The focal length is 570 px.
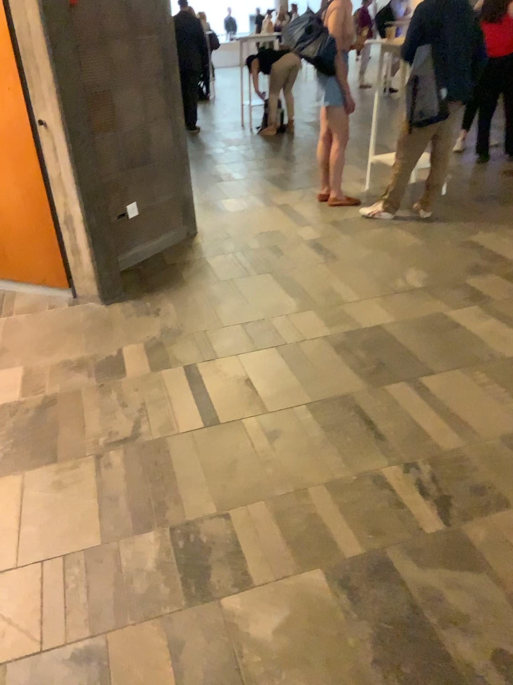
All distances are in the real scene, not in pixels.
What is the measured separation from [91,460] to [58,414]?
1.23 feet

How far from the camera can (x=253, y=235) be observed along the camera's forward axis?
4.22m

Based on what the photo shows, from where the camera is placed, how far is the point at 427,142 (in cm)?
412

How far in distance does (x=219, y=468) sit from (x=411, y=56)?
317cm

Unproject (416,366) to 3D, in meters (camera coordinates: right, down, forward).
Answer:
(0.73, 0.14, 2.56)

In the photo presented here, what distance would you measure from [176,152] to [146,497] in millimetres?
2802

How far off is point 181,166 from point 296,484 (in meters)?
2.85

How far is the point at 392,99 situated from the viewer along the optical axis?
434 centimetres

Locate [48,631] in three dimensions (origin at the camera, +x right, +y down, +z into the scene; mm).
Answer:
(-554, 791, 1519)

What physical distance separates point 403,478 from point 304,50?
3.53 metres

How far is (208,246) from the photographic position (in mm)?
4090

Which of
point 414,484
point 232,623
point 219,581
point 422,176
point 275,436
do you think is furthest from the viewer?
point 422,176

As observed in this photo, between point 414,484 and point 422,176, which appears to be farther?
point 422,176

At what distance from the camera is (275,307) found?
10.5 ft

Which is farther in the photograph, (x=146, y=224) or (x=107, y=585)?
(x=146, y=224)

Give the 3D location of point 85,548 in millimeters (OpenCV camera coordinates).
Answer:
(-523, 656, 1750)

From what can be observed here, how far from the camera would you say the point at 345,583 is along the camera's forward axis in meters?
1.60

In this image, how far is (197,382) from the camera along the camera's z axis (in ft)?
8.37

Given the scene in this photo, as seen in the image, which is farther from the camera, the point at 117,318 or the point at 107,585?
the point at 117,318

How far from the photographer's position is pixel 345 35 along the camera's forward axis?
422 cm

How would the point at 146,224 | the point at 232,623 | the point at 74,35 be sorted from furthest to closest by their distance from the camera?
the point at 146,224 > the point at 74,35 > the point at 232,623

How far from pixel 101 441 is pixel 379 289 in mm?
1850

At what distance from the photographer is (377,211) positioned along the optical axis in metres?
4.49
